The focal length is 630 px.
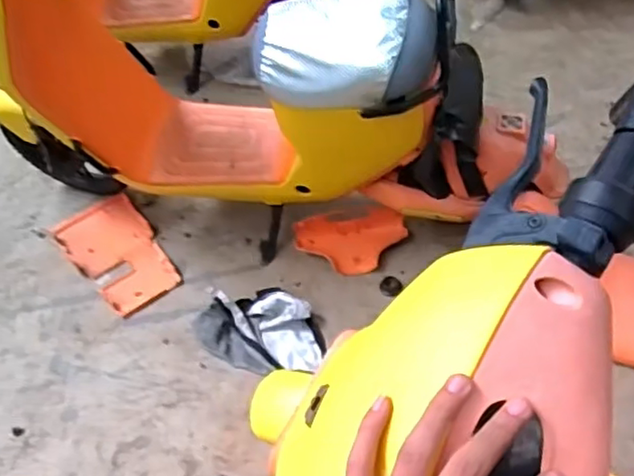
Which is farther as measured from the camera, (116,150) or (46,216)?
(46,216)

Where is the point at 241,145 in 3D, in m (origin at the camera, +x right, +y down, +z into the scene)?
(-0.189, -0.234, 1.607)

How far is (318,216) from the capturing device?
1694 mm

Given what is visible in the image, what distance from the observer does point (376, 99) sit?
118.9 cm

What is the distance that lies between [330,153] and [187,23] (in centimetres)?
90.1

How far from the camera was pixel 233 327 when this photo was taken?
1555mm

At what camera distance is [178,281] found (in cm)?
171.0

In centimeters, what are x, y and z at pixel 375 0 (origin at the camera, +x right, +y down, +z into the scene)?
(11.1, -45.0, 119.5)

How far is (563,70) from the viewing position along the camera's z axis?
209.2cm

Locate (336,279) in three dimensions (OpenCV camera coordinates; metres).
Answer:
(0.051, 0.108, 1.655)

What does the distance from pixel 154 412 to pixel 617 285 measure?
1.121 meters

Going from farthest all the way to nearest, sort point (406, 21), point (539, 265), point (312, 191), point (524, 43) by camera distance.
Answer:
point (524, 43)
point (312, 191)
point (406, 21)
point (539, 265)

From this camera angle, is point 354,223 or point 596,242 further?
point 354,223

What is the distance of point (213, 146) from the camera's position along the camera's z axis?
1.626 metres

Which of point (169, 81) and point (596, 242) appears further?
point (169, 81)

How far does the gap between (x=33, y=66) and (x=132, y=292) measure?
2.055 ft

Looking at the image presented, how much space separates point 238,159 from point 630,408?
1066 millimetres

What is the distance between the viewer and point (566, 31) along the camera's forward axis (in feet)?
7.243

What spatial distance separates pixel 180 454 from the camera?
1397 millimetres

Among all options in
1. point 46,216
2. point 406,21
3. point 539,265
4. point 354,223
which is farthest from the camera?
point 46,216

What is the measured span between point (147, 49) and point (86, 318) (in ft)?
3.495

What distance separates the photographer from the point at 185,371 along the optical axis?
1.521 metres

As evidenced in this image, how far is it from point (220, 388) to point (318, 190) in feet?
1.705
